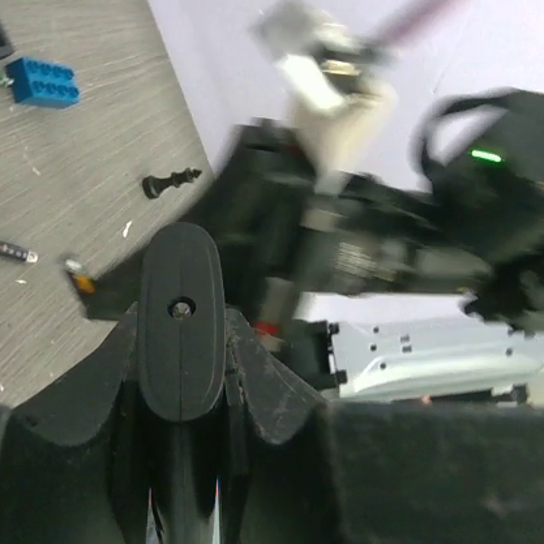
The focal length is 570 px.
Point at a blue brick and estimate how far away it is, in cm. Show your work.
Location: (43, 80)
Edge pixels: (42, 60), (42, 106)
Apparent size = 106 - 60 = 46 px
True size ≈ 3.7 cm
Depth = focal length × true size / apparent size = 570 × 3.7 / 46 = 45.8 cm
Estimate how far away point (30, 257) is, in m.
0.41
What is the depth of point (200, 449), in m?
0.08
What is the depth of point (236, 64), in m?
0.76
